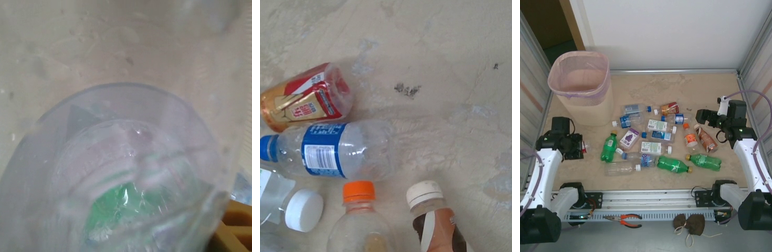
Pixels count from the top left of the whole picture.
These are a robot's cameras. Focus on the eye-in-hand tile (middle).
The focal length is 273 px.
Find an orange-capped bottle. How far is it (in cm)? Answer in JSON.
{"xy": [364, 244], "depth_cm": 22.2}
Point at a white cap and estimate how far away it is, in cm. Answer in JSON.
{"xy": [424, 193], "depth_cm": 23.6}
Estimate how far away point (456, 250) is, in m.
0.203
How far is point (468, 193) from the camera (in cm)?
25.5
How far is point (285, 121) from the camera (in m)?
0.305
